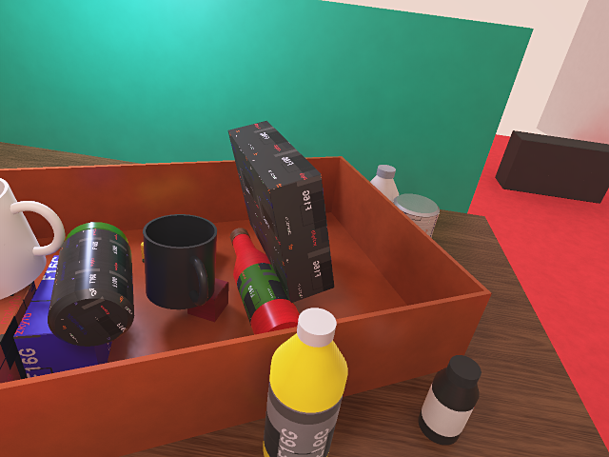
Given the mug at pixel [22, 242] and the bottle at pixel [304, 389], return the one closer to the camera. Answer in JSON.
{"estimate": "bottle"}
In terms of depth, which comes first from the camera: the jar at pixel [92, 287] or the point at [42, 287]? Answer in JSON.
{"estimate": "jar at pixel [92, 287]"}
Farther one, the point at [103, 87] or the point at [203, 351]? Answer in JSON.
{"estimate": "point at [103, 87]"}
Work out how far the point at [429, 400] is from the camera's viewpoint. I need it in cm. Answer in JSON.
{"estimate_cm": 42.7}
